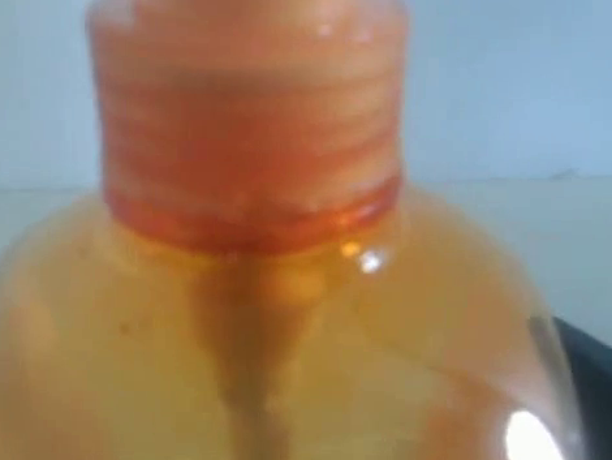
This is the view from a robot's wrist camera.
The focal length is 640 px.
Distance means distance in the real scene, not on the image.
Between the spot at (590,226) and the spot at (18,8), what's the distance?
48 cm
What's the depth of the spot at (18,8) in this frame?
49 cm
Estimate how far from the lens the spot at (473,215) is.
53 cm
please estimate depth for the spot at (25,151)
55 cm
Give me the depth of the spot at (475,22).
49 cm
depth from camera for the spot at (590,226)
52 cm
What's the z-distance of the spot at (505,162) from the camera?
55 cm
What is the direct line distance between the spot at (475,22) and the spot at (574,175)?
17 cm
